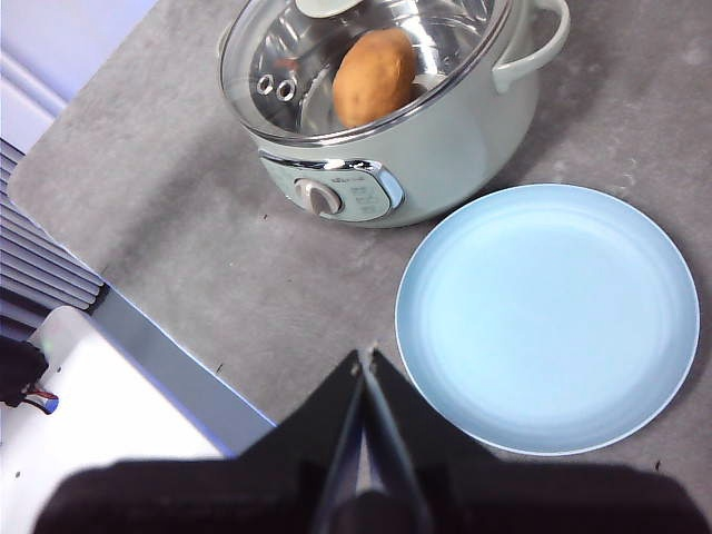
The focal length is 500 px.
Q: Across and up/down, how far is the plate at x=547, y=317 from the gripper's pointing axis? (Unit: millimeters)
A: Move the gripper 133 mm right and 94 mm down.
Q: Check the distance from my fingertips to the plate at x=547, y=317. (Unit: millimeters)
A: 266 mm from the fingertips.
